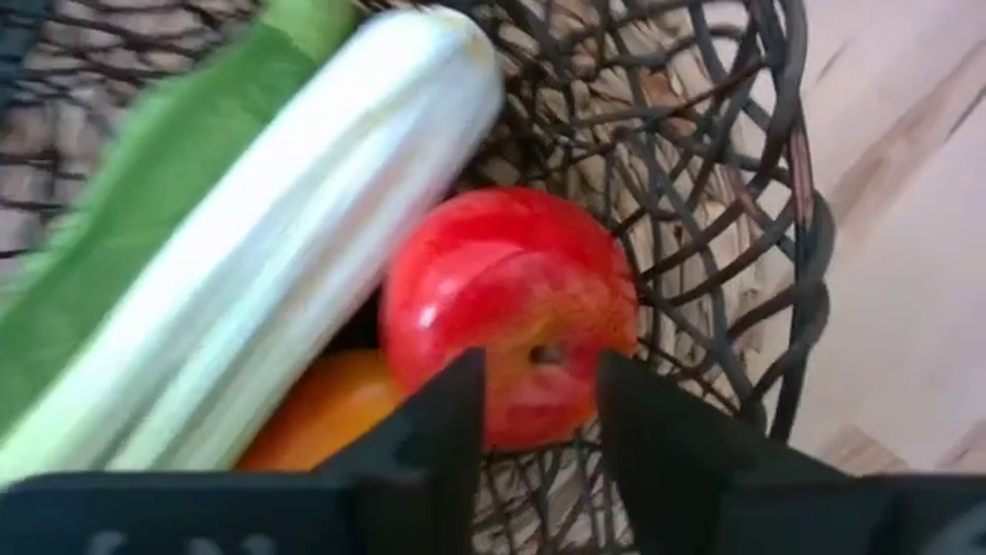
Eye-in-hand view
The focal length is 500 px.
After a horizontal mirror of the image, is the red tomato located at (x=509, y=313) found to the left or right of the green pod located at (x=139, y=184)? left
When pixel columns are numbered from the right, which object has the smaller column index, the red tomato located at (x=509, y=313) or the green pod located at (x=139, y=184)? the red tomato
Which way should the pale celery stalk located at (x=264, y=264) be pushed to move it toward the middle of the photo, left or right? right
